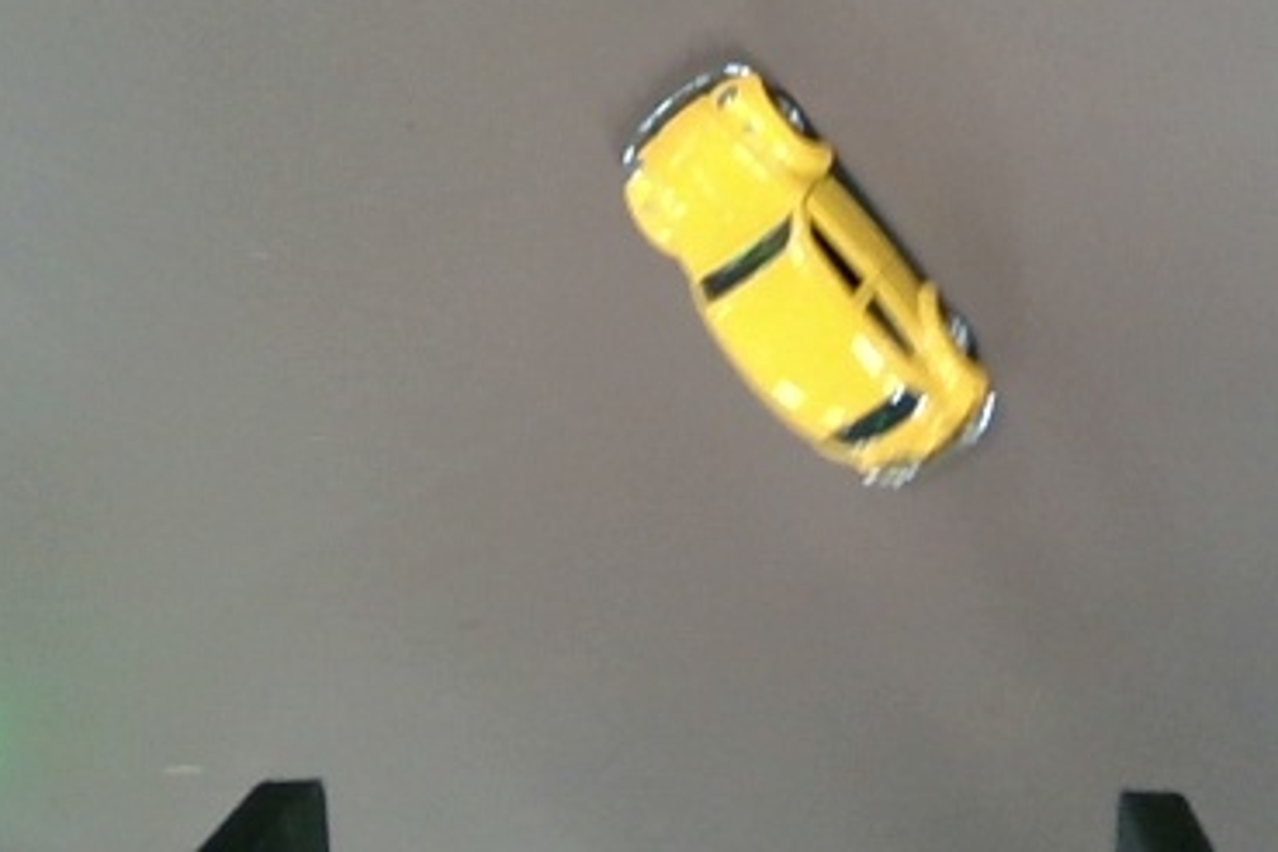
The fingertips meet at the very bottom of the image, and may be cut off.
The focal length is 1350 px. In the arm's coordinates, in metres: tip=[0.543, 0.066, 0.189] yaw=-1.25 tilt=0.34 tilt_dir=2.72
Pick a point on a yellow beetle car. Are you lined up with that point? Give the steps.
Yellow beetle car: at (839, 334)
Spot straight below the gripper: (930, 342)
Gap right in the image ≈ -0.019 m
Gap up in the image ≈ 0.004 m
Image right, in the arm's axes = (cos(yaw), sin(yaw)) = (cos(-1.25), sin(-1.25)) = (0.315, -0.949)
Image up, in the arm's axes = (-sin(yaw), cos(yaw)) = (0.949, 0.315)
Move = gap right · image right + gap up · image up = -0.019 · (0.315, -0.949) + 0.004 · (0.949, 0.315) = (-0.002, 0.019) m
New position = tip + move = (0.543, 0.066) + (-0.002, 0.019) = (0.541, 0.085) m
Distance to move = √((-0.002)² + 0.019²) = 0.019 m
Lined up (within 0.02 m)? 0.019 < 0.02, so yes
